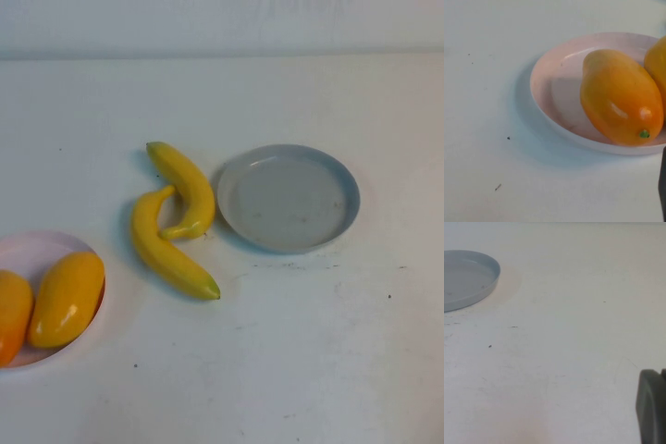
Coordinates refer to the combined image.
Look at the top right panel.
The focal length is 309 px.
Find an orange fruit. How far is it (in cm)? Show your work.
Pixel: (620, 96)
Endpoints: (580, 97), (661, 97)
Apparent size = 661 − 580 = 81 px
Real size ≈ 6.5 cm
Depth = focal length × real size / apparent size = 309 × 6.5 / 81 = 24.8 cm
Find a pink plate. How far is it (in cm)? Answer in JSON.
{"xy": [543, 73], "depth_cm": 33.7}
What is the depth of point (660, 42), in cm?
30.3
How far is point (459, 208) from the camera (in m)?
0.23
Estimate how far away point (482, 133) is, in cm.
28.5
